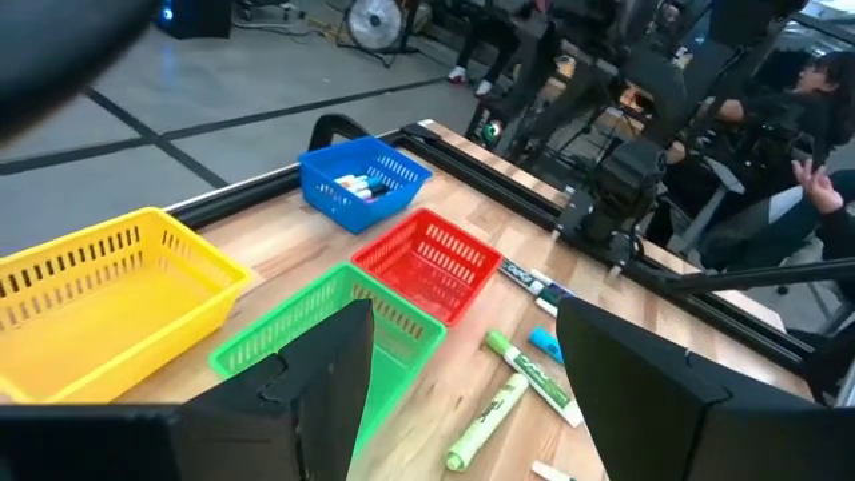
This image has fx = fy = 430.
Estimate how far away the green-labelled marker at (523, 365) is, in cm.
40.0
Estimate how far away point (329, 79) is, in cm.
339.3
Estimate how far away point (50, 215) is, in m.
1.451
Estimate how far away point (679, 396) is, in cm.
6.3
